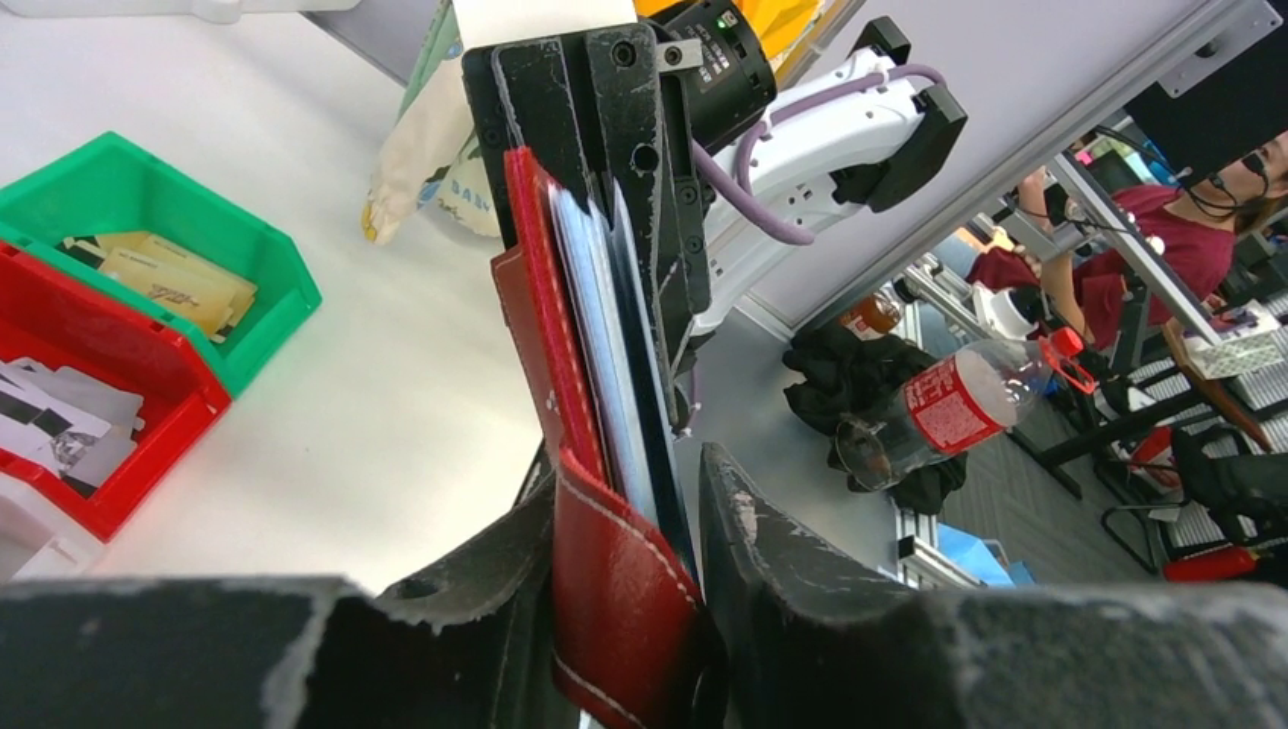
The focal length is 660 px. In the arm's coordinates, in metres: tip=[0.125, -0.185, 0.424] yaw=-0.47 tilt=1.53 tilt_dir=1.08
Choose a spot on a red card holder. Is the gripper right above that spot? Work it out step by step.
Red card holder: at (632, 623)
Where the gripper would land: (313, 717)
Error right in the image ≈ -0.024 m (as if seen from straight overhead; perspective puts the point's pixel right of the landing spot)
Error up in the image ≈ -0.050 m (as if seen from straight overhead; perspective puts the point's pixel above the landing spot)
Image right, in the arm's axes = (cos(yaw), sin(yaw)) = (cos(-0.47), sin(-0.47)) = (0.892, -0.453)
Image up, in the arm's axes = (-sin(yaw), cos(yaw)) = (0.453, 0.892)
Move = error right × image right + error up × image up = -0.024 × (0.892, -0.453) + (-0.050) × (0.453, 0.892) = (-0.044, -0.034) m
Goal = tip + move = (0.125, -0.185) + (-0.044, -0.034) = (0.081, -0.219) m
Distance to move = √((-0.044)² + (-0.034)²) = 0.056 m
Lined up (within 0.02 m)? 0.056 ≥ 0.02, so no
